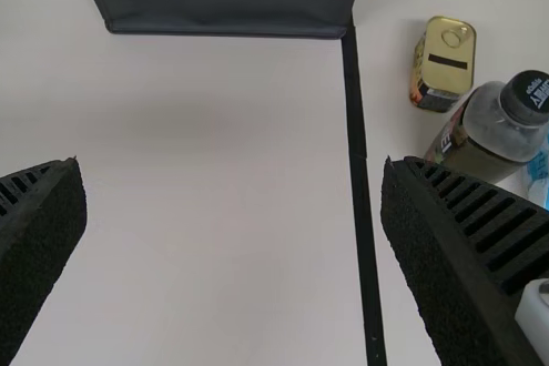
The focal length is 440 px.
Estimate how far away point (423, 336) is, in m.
0.401
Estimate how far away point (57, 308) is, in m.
0.404
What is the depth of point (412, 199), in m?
0.094
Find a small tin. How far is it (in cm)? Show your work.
Pixel: (445, 53)
Edges: (438, 111), (450, 18)
Apparent size = √((450 − 438)² + (111 − 18)²) = 94 px
True size ≈ 10.7 cm
Distance = focal length × true size / apparent size = 440 × 10.7 / 94 = 50.1 cm
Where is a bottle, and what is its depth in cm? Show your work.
Pixel: (494, 134)
Edges: (466, 101), (536, 154)
Apparent size = √((536 − 466)² + (154 − 101)²) = 88 px
True size ≈ 6.7 cm
Distance = focal length × true size / apparent size = 440 × 6.7 / 88 = 33.5 cm
